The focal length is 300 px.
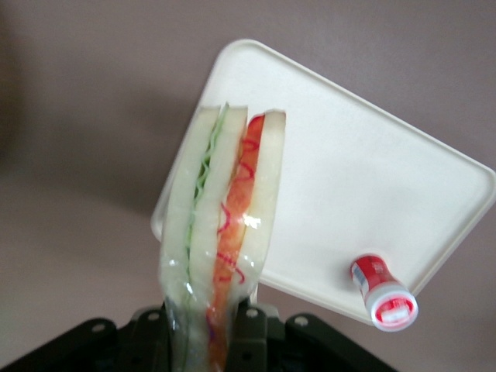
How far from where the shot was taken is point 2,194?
37.8cm

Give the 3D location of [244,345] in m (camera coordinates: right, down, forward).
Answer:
(-0.002, 0.051, 0.098)

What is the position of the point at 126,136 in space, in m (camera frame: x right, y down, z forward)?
(-0.146, -0.063, 0.355)

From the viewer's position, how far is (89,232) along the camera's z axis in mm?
398

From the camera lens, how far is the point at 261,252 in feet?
0.447

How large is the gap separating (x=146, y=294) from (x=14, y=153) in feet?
0.816

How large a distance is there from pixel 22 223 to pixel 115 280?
0.141 m

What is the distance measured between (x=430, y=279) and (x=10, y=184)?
1.898ft

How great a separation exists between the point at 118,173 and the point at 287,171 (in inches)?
8.18

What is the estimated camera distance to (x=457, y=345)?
47.6 centimetres

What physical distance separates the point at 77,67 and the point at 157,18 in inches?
4.09

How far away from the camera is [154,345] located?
4.09 inches

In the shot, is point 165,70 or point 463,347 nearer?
point 165,70

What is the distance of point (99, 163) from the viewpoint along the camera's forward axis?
0.366m

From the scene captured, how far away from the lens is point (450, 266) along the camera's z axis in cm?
42.3

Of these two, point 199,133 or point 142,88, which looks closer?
point 199,133

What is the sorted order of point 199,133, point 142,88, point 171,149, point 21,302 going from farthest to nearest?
point 21,302
point 171,149
point 142,88
point 199,133

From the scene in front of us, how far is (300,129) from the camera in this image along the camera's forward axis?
35.4 cm

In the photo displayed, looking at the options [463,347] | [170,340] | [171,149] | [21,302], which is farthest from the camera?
[463,347]

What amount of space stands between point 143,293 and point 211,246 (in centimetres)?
35.3

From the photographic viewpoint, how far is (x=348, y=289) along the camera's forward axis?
1.423 feet

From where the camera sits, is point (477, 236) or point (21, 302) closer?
point (477, 236)

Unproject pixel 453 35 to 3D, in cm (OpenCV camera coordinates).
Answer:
(21.9, -16.5, 32.2)
